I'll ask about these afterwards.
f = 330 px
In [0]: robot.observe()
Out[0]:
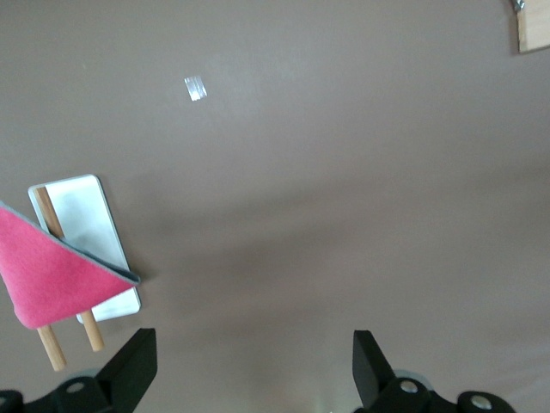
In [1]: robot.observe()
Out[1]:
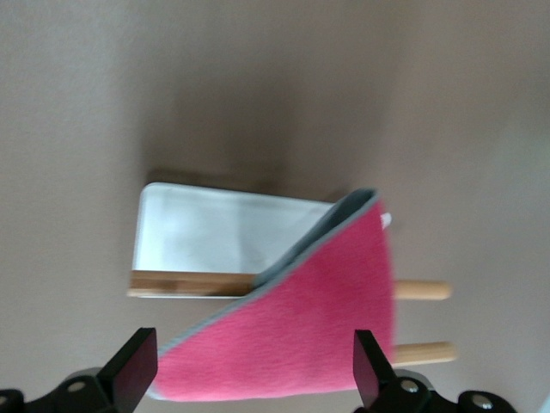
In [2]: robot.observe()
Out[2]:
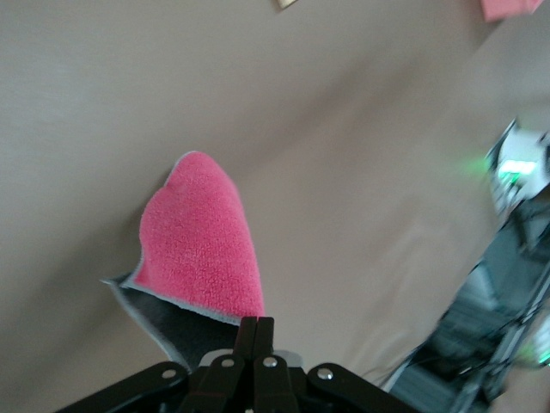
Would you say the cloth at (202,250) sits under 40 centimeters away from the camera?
Yes
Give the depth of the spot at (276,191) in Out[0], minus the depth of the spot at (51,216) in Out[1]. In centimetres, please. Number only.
29.4
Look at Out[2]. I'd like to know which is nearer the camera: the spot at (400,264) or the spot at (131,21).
spot at (131,21)
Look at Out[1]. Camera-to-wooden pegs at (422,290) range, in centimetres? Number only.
25.9
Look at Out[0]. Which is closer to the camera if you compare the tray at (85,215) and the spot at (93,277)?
spot at (93,277)
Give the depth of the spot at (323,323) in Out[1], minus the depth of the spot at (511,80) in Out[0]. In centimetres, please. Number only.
-33.7
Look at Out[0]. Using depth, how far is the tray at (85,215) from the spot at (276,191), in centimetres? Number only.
30.8
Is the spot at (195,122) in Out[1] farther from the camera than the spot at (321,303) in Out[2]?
No
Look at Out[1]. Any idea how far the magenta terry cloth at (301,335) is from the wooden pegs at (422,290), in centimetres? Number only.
11.9
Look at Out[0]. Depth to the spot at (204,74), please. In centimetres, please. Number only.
50.0
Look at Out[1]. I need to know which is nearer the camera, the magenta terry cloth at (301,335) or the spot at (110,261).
magenta terry cloth at (301,335)
